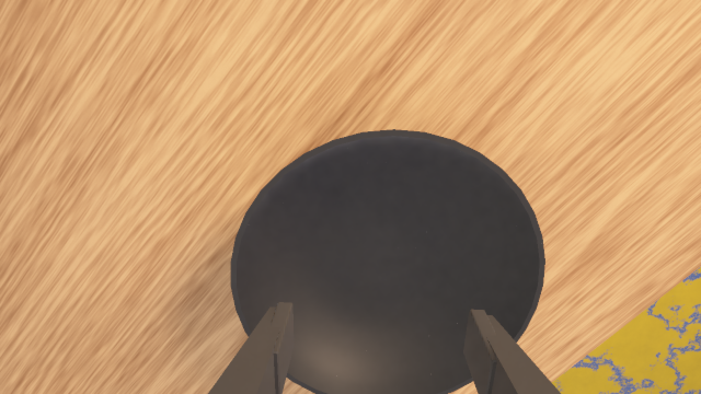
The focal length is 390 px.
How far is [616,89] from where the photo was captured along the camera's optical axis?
0.215 m

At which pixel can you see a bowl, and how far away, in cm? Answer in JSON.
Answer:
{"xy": [388, 261], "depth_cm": 24.3}

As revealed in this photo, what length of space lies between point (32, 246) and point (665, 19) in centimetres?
38.4

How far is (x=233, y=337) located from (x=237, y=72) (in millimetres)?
172

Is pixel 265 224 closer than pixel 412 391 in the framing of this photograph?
Yes

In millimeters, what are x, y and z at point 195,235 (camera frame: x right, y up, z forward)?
(-95, -24, 240)

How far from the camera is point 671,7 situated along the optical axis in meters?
0.202

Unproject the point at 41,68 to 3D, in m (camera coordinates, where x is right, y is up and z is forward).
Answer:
(-0.165, 0.068, 0.207)

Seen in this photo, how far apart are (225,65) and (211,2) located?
30 millimetres

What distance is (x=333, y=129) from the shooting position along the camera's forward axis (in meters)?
0.220

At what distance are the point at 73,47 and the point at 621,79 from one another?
0.964 ft

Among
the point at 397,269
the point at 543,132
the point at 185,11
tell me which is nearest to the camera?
the point at 185,11

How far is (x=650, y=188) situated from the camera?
0.234 m

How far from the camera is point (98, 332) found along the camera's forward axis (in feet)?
0.859

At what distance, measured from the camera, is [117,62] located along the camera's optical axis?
0.207 metres

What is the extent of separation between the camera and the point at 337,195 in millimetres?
227

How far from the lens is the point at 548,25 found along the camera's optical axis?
0.204 m
